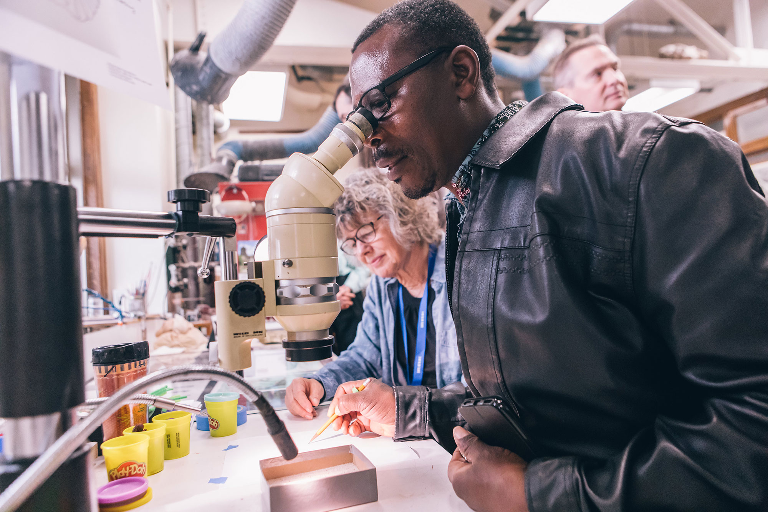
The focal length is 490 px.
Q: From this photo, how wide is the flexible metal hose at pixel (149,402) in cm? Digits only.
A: 1.3
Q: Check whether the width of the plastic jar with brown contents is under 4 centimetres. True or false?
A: False
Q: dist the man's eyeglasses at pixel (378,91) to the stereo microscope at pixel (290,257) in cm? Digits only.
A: 25.1
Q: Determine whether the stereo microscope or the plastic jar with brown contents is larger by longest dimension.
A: stereo microscope
